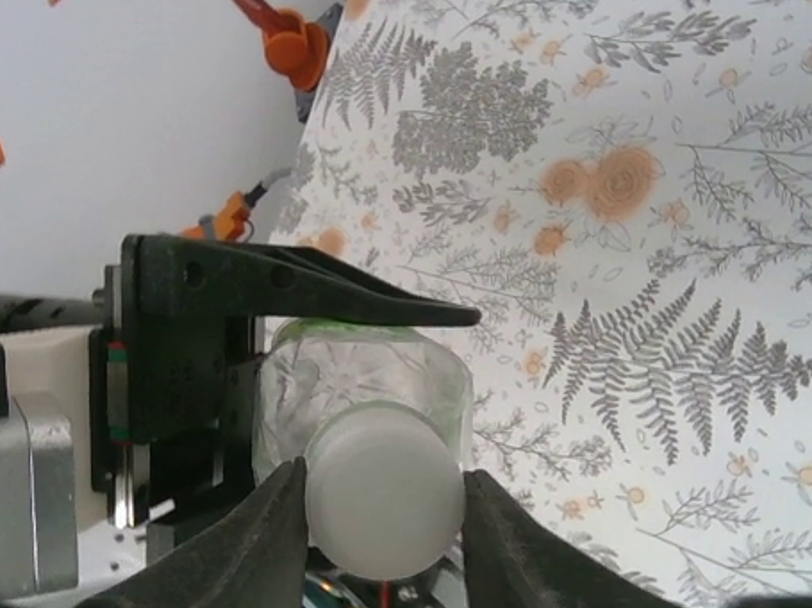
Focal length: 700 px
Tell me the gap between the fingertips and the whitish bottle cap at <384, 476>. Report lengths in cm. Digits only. 0.6
